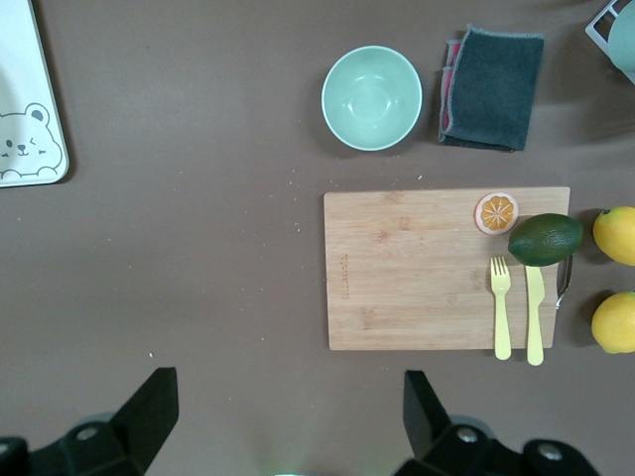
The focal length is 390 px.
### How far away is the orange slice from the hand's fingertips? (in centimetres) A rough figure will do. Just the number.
44

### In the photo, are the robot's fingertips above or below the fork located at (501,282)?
Below

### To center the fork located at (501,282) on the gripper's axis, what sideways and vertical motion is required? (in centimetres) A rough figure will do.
right: 27; down: 4

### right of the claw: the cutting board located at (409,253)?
Yes

